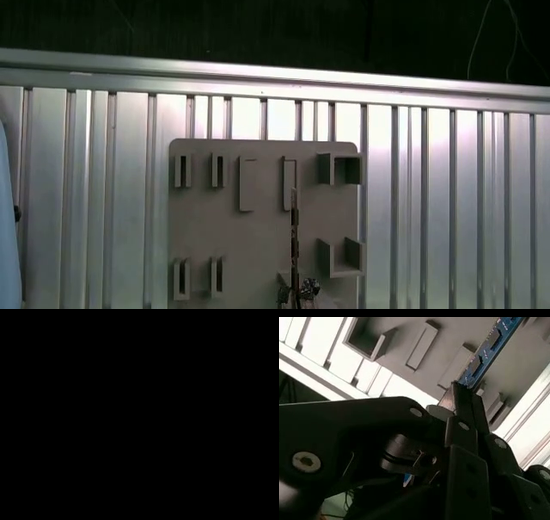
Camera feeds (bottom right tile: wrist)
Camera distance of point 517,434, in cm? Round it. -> 38
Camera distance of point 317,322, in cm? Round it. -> 39
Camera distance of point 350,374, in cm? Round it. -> 41
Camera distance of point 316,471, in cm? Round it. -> 7
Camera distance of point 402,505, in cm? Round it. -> 8
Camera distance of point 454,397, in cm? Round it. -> 15
